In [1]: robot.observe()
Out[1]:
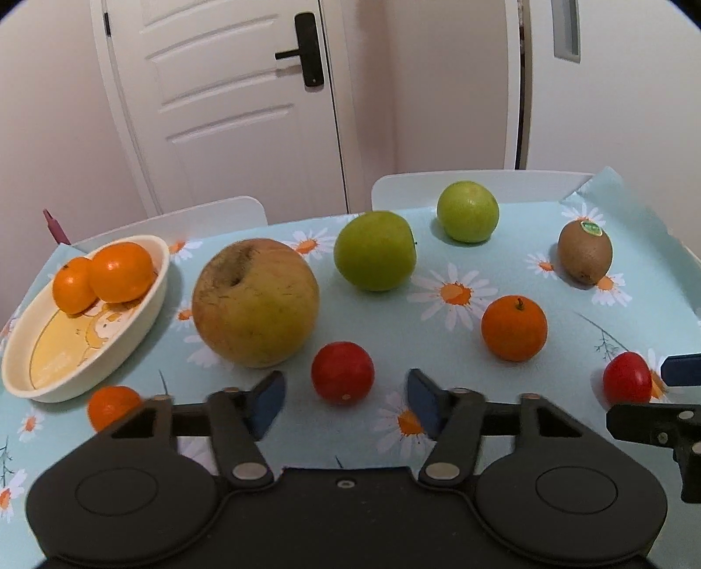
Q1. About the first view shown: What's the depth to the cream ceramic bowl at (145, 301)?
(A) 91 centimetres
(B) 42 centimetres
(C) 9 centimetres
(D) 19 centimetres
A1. (D) 19 centimetres

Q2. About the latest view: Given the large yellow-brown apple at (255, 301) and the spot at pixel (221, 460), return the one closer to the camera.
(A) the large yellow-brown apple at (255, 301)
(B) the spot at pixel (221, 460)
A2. (B) the spot at pixel (221, 460)

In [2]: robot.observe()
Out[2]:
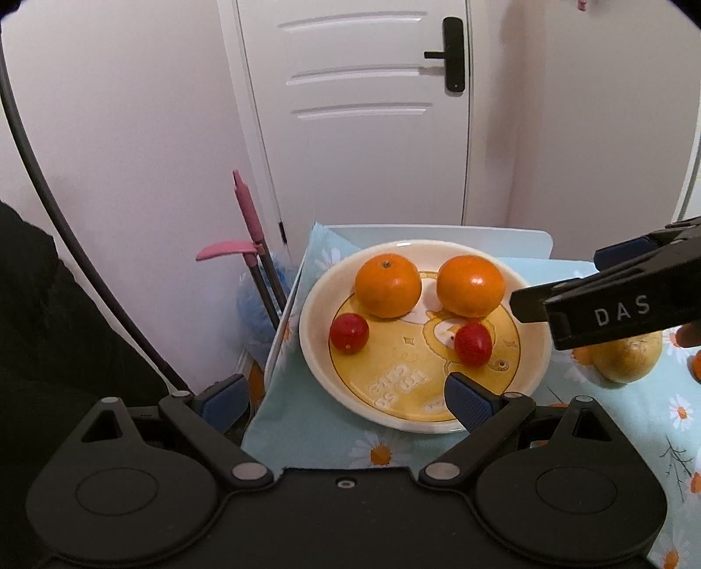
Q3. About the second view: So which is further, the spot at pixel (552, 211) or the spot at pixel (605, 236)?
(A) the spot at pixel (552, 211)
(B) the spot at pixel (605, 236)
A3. (A) the spot at pixel (552, 211)

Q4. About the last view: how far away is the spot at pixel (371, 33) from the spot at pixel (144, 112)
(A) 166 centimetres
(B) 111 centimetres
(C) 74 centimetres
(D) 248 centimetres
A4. (C) 74 centimetres

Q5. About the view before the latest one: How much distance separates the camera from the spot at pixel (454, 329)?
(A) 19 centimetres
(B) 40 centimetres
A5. (A) 19 centimetres

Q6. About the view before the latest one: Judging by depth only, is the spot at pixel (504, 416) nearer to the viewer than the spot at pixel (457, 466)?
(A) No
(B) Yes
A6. (A) No

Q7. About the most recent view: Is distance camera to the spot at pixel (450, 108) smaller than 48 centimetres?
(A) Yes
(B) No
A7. (B) No

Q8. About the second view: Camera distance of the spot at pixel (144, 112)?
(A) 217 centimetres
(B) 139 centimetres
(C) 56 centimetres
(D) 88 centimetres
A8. (C) 56 centimetres

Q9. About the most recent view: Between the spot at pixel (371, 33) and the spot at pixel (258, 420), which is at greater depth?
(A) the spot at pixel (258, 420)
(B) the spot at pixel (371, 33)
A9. (B) the spot at pixel (371, 33)

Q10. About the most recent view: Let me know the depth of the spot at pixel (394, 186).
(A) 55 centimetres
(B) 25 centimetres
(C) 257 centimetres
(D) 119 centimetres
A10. (D) 119 centimetres

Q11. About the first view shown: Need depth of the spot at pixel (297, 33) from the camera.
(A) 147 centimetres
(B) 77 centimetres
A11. (B) 77 centimetres

